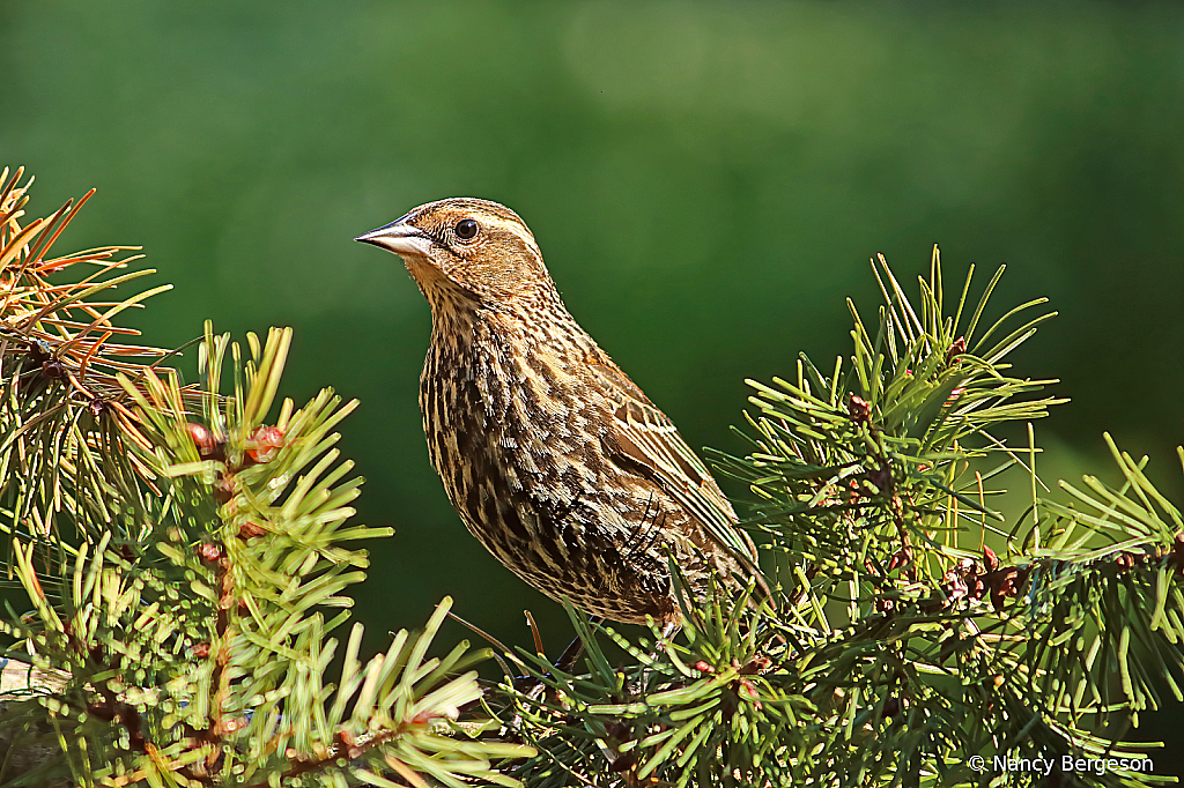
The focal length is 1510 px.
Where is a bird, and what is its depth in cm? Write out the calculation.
Location: (554, 429)
Opposite edges: (408, 212), (679, 621)
Size in pixels = sqrt((679 - 408)^2 + (621 - 212)^2) = 491 px
Real size ≈ 11.0 cm
Distance = focal length * real size / size in pixels = 1510 * 11.0 / 491 = 33.8 cm
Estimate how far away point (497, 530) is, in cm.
33.2
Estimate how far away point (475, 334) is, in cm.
35.9
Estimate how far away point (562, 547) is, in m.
0.33
